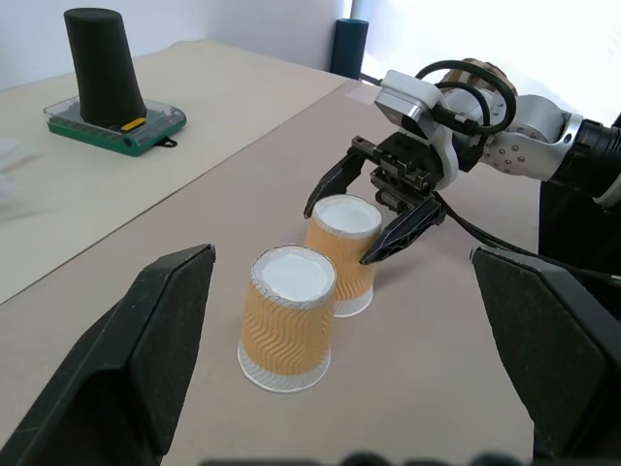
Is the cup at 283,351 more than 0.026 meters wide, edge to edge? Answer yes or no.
Yes
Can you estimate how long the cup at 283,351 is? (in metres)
0.101 meters
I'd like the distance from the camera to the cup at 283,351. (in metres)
0.238 meters
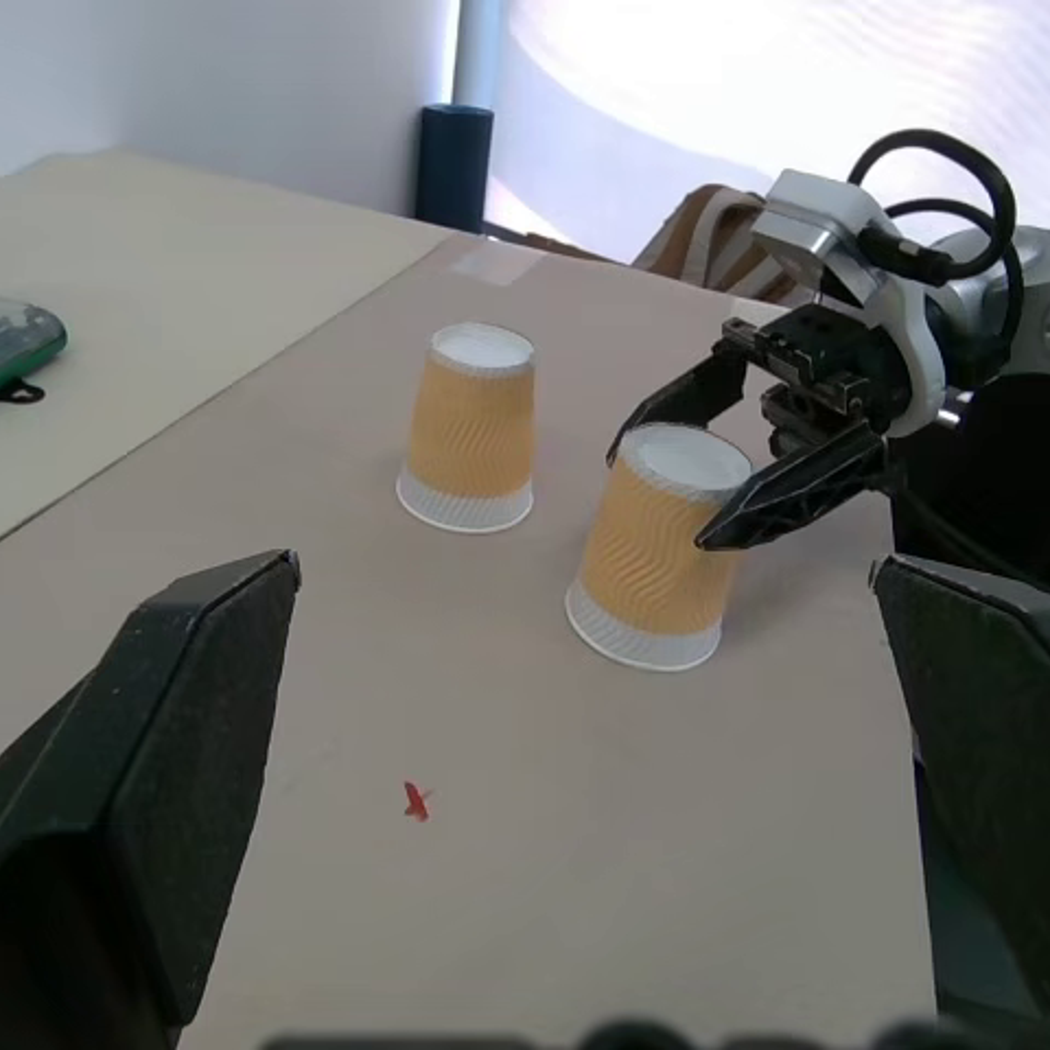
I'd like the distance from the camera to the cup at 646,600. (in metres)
0.344 meters
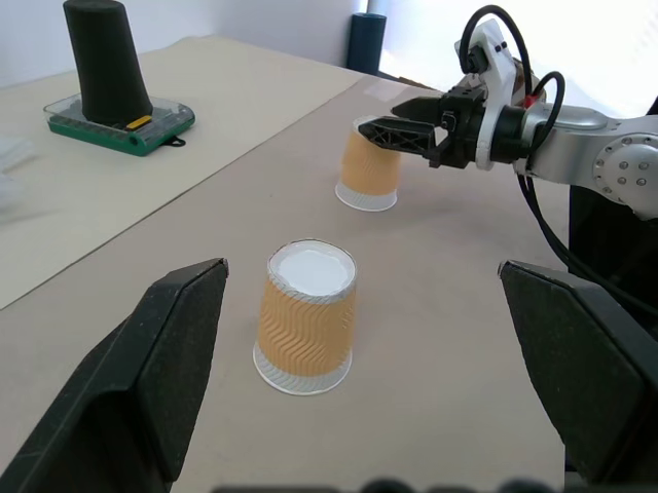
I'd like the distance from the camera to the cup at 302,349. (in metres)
0.239 meters
